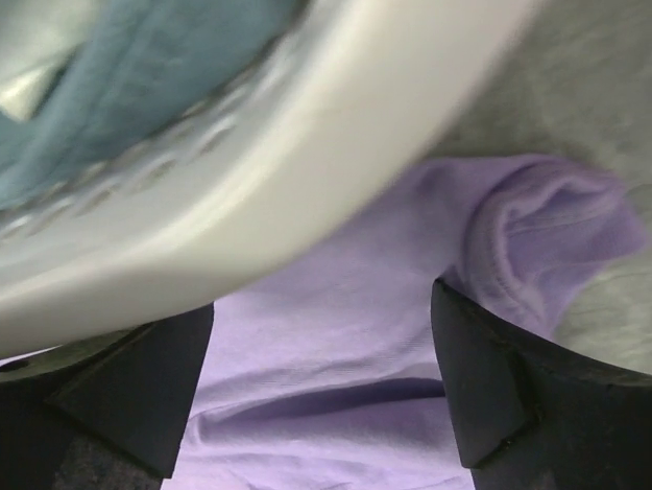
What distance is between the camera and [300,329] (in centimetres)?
16.3

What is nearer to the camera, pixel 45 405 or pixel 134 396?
pixel 45 405

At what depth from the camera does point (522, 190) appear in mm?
116

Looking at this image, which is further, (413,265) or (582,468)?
(413,265)

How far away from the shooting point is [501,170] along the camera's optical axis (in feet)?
0.38

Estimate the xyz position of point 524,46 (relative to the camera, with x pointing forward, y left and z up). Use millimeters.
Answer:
(101, -50, 50)

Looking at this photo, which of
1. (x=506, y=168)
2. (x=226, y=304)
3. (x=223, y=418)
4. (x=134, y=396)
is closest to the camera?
(x=134, y=396)

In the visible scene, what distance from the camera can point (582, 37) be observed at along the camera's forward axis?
0.321 ft

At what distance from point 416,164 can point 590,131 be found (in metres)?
0.05

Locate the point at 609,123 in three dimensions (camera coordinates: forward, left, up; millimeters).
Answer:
(108, -77, 33)

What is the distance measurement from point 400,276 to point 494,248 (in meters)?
0.03

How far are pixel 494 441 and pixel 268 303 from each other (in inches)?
3.72

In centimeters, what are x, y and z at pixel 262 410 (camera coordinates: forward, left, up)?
(19.3, 3.0, -7.7)

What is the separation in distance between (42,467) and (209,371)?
119 mm

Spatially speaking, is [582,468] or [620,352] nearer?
[582,468]

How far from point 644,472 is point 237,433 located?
0.593 ft

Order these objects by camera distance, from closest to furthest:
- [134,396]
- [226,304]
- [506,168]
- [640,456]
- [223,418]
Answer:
1. [640,456]
2. [134,396]
3. [506,168]
4. [226,304]
5. [223,418]

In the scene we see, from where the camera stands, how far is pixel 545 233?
0.12m

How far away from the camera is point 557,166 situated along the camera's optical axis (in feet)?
0.37

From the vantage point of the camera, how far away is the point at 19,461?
0.06 meters

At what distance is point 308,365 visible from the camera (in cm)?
17.3

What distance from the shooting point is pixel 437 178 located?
0.396 ft
